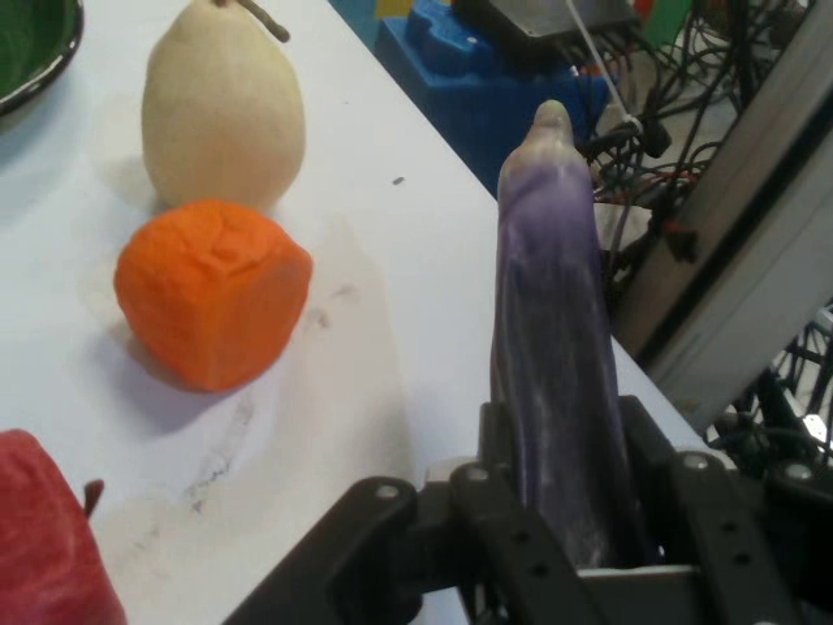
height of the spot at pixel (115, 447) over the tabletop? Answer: Its height is 0.000 m.
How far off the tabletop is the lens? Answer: The camera is at 0.248 m.
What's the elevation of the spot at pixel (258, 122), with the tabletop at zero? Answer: It's 0.063 m up.
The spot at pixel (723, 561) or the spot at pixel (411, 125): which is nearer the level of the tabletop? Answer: The spot at pixel (411, 125) is lower.
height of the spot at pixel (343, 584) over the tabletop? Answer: Its height is 0.139 m.
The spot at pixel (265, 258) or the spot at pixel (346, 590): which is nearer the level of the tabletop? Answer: The spot at pixel (265, 258) is lower.
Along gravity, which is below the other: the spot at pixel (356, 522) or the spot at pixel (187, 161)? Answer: It's the spot at pixel (187, 161).
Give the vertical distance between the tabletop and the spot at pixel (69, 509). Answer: Its height is 0.058 m.
